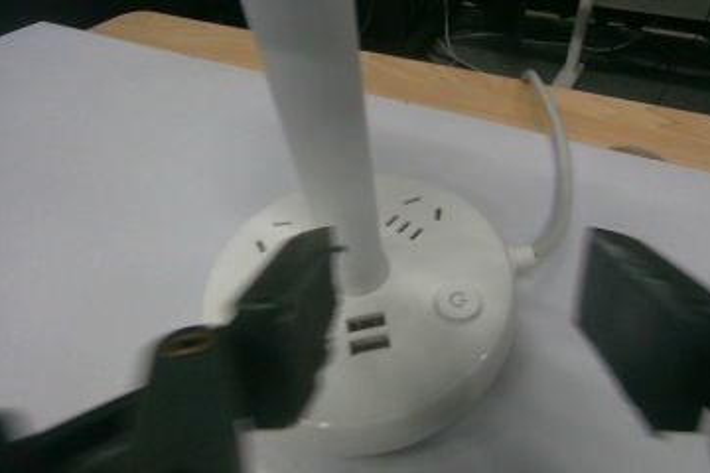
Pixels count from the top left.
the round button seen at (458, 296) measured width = 15 millimeters.
